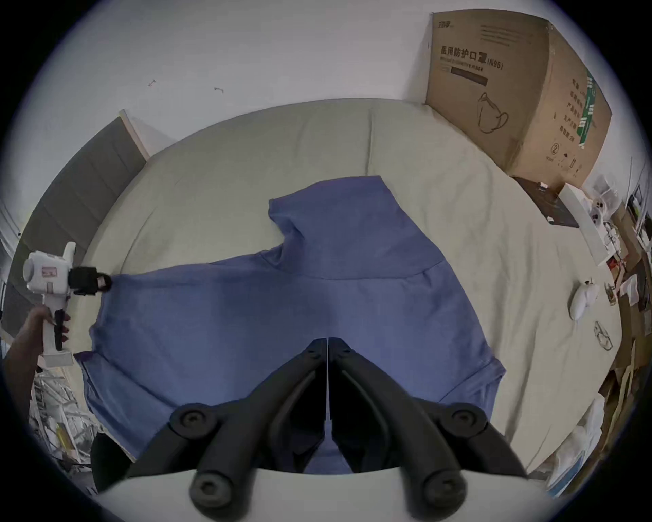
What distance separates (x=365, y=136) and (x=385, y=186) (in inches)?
8.31

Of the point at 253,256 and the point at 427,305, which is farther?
the point at 253,256

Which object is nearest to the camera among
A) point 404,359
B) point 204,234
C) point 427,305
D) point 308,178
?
point 404,359

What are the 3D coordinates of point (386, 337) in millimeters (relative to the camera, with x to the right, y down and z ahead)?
(59, 74, 172)

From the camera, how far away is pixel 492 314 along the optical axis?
167mm

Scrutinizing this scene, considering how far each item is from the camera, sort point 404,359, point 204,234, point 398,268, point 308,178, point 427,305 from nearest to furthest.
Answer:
1. point 404,359
2. point 427,305
3. point 398,268
4. point 204,234
5. point 308,178

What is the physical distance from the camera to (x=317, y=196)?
0.27m

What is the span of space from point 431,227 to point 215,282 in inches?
11.79

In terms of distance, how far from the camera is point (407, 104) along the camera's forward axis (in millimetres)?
570

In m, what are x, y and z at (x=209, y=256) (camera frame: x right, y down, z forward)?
(-0.168, -0.007, 0.245)

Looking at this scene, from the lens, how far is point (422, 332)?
0.558 feet

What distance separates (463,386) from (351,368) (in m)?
0.17

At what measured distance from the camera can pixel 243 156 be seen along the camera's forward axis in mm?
392

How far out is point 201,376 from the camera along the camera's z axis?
0.17 m

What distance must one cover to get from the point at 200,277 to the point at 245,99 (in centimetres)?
84.8

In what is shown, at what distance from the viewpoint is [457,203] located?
258mm

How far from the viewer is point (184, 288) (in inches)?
9.10

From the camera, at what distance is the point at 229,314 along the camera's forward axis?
0.670 feet

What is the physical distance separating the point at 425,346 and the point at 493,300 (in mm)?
113

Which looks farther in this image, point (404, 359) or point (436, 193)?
point (436, 193)

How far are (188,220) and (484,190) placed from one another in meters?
0.56

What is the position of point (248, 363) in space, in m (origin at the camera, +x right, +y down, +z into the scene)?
(-0.082, 0.108, 0.174)

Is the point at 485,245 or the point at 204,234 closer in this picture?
the point at 485,245
